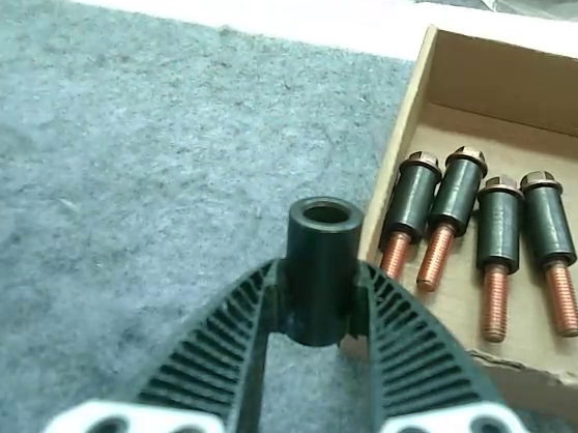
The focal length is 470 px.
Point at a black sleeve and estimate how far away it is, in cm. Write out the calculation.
Location: (324, 235)
Edge pixels: (311, 346), (328, 197)
Size in the image = √((328 − 311)² + (346 − 197)²) = 150 px
Physical size ≈ 3.8 cm
Distance = focal length × physical size ÷ size in the image = 470 × 3.8 ÷ 150 = 11.9 cm
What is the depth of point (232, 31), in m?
0.303
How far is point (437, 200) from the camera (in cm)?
21.5
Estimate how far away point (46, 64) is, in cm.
27.5
